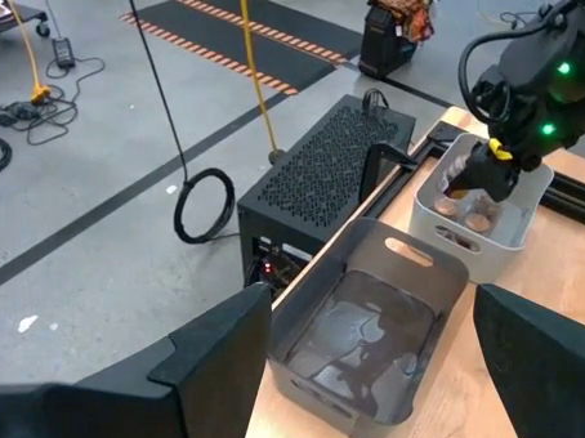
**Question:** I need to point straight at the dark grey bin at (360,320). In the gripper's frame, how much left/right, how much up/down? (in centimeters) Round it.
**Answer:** You'd move 2 centimeters to the right and 19 centimeters down.

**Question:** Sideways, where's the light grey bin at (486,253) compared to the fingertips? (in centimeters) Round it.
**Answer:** 16 centimeters to the right or so.

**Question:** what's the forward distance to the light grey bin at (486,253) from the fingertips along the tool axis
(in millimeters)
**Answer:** About 345 millimeters, forward only.

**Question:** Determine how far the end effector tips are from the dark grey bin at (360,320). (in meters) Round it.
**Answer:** That's about 0.36 meters.

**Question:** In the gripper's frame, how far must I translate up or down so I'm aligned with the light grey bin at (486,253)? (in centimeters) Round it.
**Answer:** The gripper should go 13 centimeters down.

